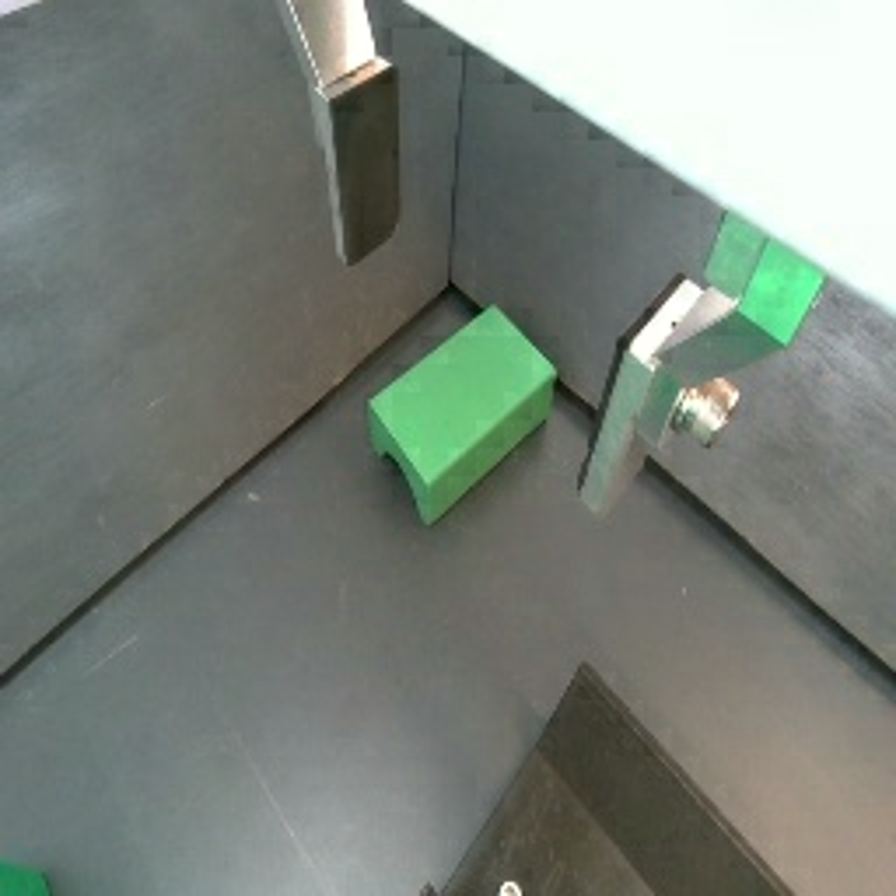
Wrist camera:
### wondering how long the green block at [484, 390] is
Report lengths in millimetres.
101

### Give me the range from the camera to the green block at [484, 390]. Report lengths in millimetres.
325

